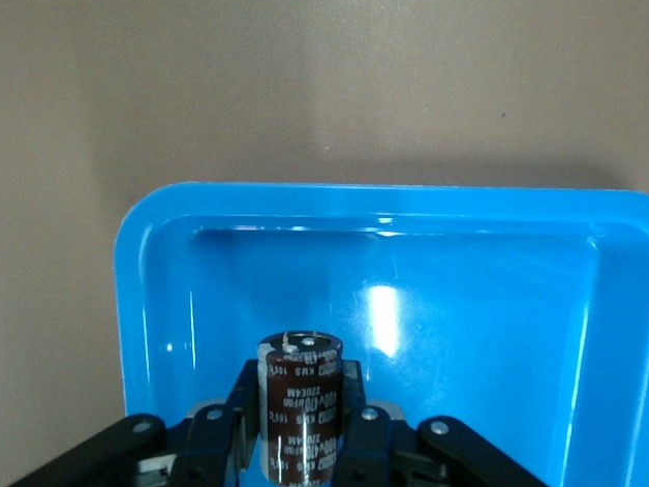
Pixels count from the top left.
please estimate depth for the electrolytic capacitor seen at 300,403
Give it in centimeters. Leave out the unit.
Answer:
12.9
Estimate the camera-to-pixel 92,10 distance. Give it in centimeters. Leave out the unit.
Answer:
18.8
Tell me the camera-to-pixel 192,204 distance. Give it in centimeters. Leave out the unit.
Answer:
16.9
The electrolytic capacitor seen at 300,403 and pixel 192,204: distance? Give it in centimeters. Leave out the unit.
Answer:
9.3
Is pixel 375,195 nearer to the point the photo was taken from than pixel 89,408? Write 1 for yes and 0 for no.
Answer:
1
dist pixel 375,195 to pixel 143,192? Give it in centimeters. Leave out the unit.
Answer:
11.9
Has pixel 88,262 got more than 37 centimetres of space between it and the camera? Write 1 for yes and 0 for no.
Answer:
0
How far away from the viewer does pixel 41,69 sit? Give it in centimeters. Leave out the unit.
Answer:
19.3
